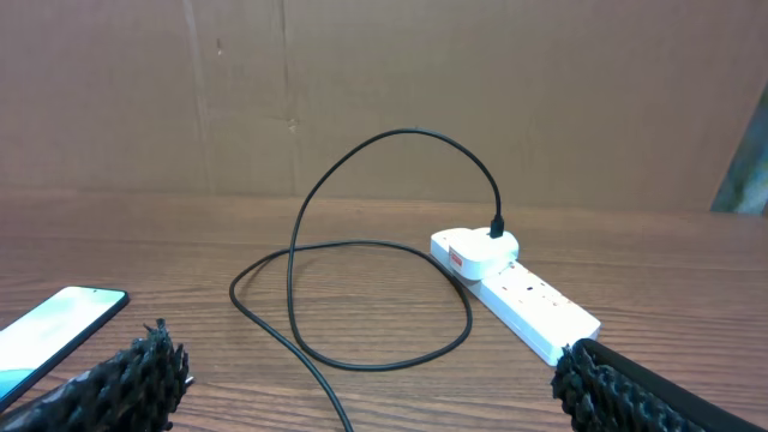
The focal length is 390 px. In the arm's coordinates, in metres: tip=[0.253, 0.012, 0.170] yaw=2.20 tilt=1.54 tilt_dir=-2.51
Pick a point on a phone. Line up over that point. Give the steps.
Phone: pixel (49, 331)
Where the gripper would land: below the picture
Error right in the picture ≈ -0.294 m
Error up in the picture ≈ 0.189 m
Picture right, in the arm's axes = (cos(yaw), sin(yaw)) = (cos(2.20), sin(2.20)) = (-0.589, 0.808)
Picture up, in the arm's axes = (-sin(yaw), cos(yaw)) = (-0.808, -0.589)
Move = error right × picture right + error up × picture up = -0.294 × (-0.589, 0.808) + 0.189 × (-0.808, -0.589) = (0.020, -0.349) m
Target = tip + move = (0.253, 0.012) + (0.020, -0.349) = (0.273, -0.337) m
Distance to move = √(0.020² + (-0.349)²) = 0.350 m
Lined up before moving (within 0.02 m)? 0.350 ≥ 0.02, so no
